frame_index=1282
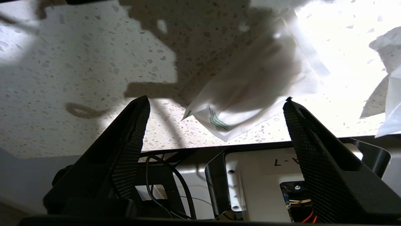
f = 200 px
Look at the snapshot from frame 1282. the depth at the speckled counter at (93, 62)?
About 13.7 centimetres.

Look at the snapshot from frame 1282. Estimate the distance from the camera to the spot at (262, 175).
The depth is 28.4 centimetres.

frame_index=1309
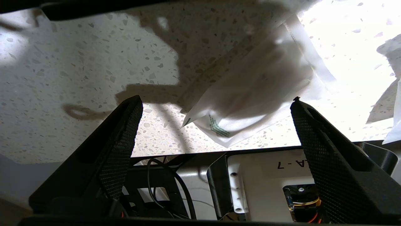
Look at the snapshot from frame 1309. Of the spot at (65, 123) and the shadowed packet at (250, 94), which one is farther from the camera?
The spot at (65, 123).

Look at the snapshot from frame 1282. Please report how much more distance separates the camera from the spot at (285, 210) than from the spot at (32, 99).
About 8.2 centimetres further away.

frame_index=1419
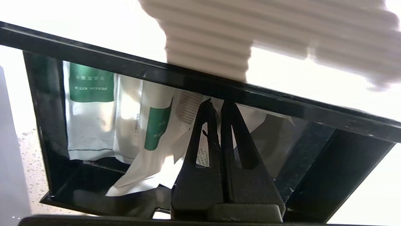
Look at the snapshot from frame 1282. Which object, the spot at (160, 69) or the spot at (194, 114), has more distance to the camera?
The spot at (194, 114) sits farther back.

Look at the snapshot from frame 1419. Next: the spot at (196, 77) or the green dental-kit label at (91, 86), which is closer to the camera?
the spot at (196, 77)

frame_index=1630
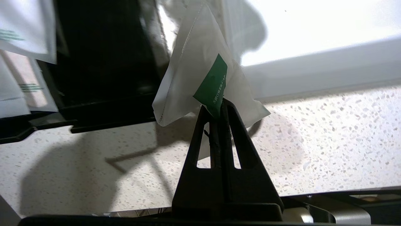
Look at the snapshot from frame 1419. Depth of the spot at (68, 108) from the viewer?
The camera is 14.1 centimetres from the spot at (68, 108).

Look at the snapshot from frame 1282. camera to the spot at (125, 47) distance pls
I'd estimate 12.8 centimetres.

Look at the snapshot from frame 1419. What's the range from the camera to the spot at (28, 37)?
I'd say 8.6 centimetres.

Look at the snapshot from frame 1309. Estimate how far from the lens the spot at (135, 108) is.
11.0 centimetres.

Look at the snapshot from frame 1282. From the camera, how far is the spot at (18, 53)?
Roughly 13.3 centimetres from the viewpoint.

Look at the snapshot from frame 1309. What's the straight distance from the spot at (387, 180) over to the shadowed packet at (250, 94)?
My estimate is 8.6 centimetres.

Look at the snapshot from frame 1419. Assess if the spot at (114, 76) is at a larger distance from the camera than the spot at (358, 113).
Yes.

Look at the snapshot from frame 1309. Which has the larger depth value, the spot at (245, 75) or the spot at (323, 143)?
The spot at (245, 75), it's more distant.

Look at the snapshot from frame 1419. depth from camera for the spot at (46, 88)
That's 12.3 centimetres.

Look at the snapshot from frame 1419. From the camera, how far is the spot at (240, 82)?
The depth is 9.0 centimetres.

